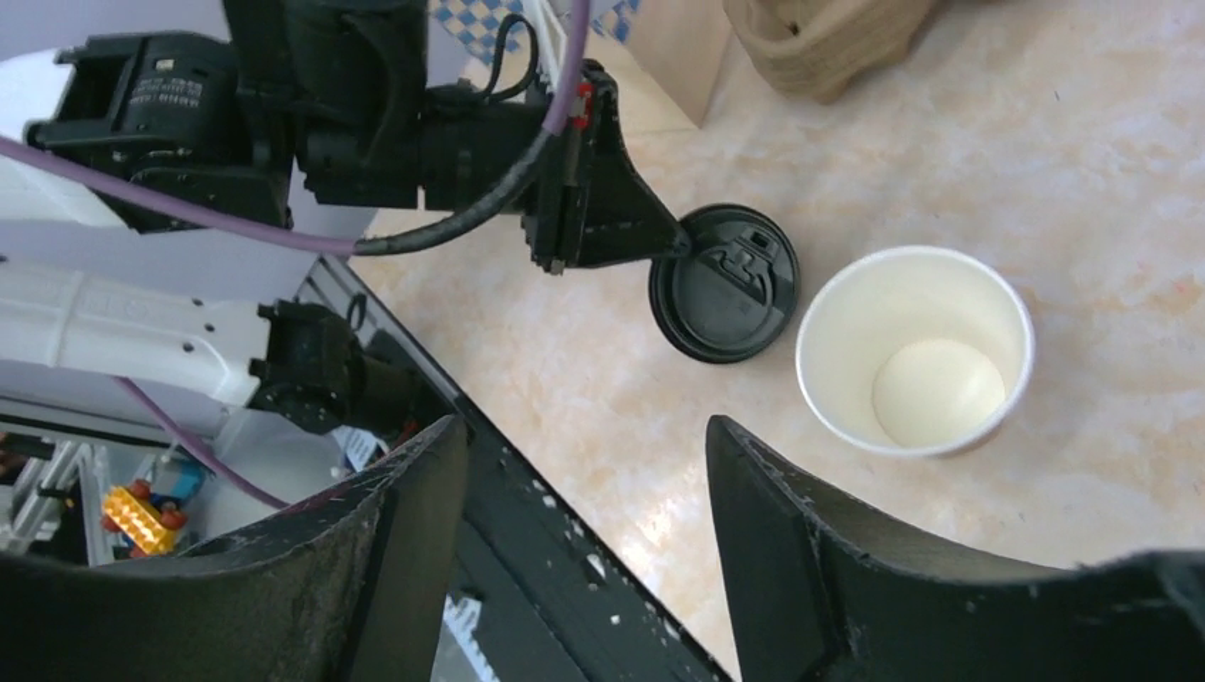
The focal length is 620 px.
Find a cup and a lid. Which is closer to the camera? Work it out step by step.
Cup: pixel (914, 347), depth ~ 33.3 cm
Lid: pixel (725, 290), depth ~ 36.8 cm
Depths: 33.3 < 36.8
Closer to the camera: cup
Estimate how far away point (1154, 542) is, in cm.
25.3
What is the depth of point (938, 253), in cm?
24.9
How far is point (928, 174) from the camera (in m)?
0.357
